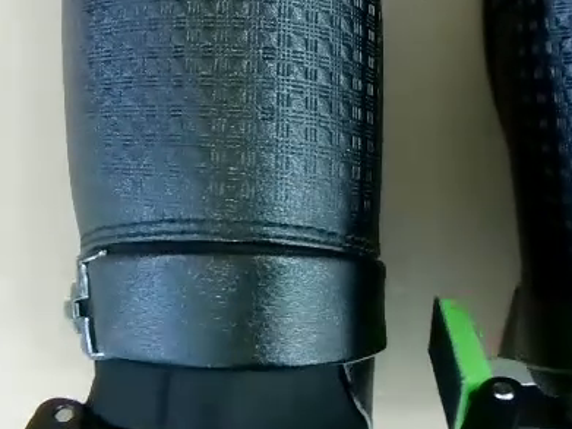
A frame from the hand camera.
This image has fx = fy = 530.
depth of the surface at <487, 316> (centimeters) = 20.7
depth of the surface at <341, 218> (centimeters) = 10.2
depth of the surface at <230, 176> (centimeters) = 9.7
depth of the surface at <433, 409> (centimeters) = 24.0
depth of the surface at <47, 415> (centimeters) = 9.3
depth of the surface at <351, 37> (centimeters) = 10.5
